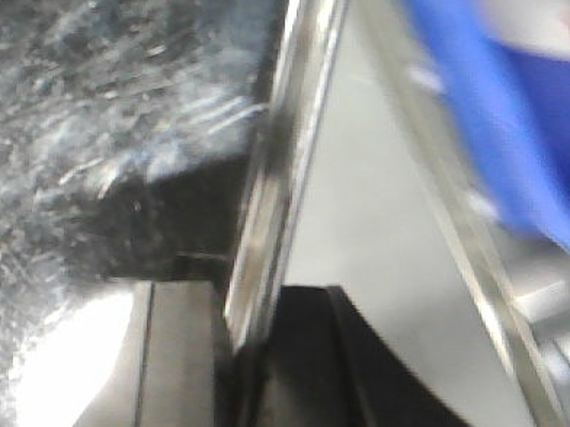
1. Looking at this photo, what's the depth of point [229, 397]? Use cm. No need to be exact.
I'd say 9 cm.
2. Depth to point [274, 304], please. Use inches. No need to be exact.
It's about 4 in away.
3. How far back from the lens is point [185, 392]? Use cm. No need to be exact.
It's about 9 cm away.
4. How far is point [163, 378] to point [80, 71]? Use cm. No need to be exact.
7 cm
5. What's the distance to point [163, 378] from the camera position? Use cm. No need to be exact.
About 9 cm from the camera.
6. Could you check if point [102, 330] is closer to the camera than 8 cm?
no
